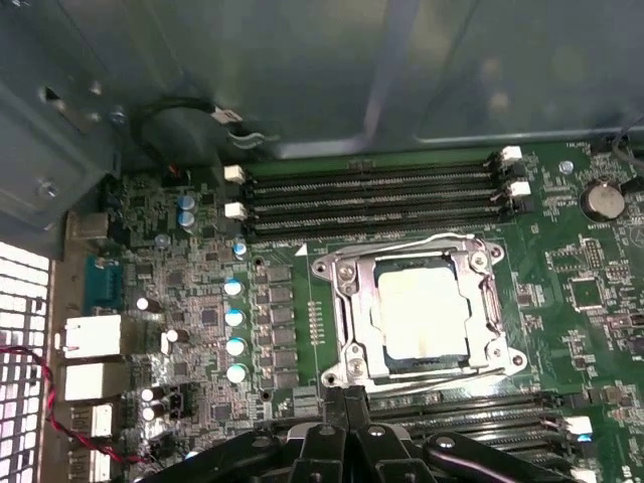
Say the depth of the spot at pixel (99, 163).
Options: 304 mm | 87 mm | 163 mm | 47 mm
163 mm
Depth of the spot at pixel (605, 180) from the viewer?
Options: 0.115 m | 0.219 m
0.219 m
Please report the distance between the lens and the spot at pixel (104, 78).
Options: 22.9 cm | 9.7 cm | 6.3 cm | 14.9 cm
14.9 cm
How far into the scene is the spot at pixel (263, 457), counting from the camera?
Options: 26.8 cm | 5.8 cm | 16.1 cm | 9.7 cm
9.7 cm
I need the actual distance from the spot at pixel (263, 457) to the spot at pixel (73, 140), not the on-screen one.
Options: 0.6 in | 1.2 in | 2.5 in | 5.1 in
5.1 in
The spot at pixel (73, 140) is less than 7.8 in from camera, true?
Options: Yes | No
Yes
